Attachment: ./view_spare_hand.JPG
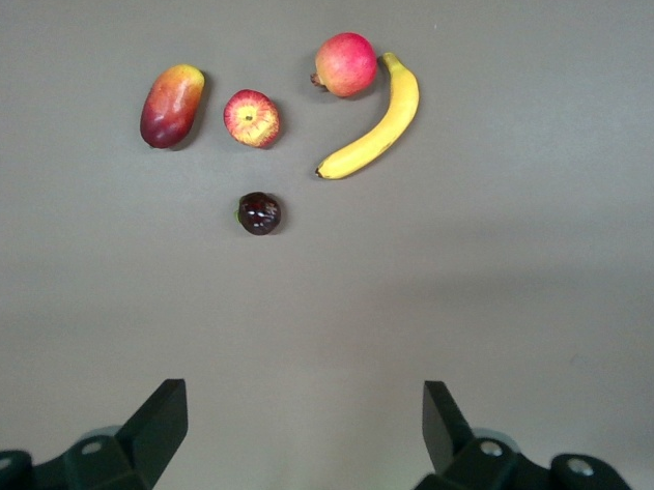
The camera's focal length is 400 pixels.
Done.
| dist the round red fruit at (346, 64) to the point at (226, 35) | 19.3 cm. |
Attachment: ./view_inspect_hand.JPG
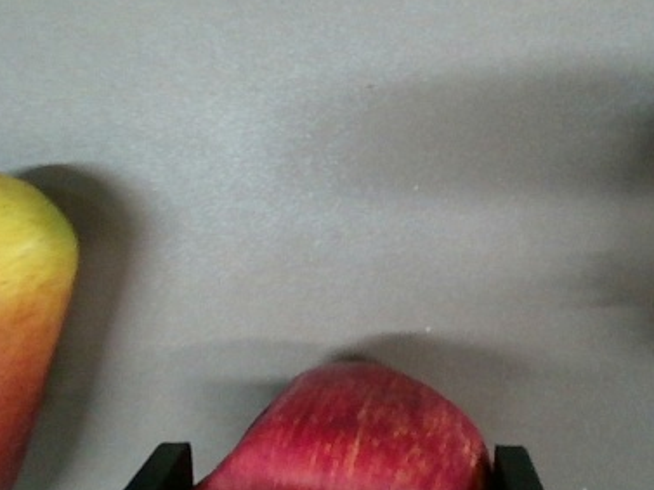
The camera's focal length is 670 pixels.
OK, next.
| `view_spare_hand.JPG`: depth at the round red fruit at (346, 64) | 49.8 cm. |
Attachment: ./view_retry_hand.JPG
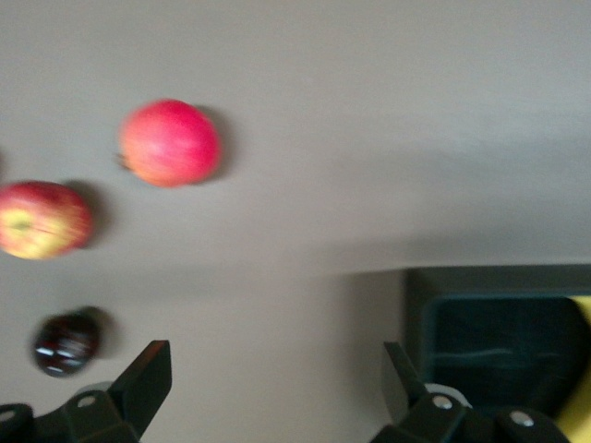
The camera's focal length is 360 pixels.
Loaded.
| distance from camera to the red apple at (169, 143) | 28.3 cm. |
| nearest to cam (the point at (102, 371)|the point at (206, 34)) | The point at (206, 34). |
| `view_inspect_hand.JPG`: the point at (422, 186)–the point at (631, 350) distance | 6.9 cm. |
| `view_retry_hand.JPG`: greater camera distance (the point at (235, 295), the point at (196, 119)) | The point at (235, 295). |
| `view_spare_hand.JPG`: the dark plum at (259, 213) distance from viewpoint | 54.7 cm. |
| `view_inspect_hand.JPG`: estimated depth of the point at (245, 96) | 17.8 cm. |
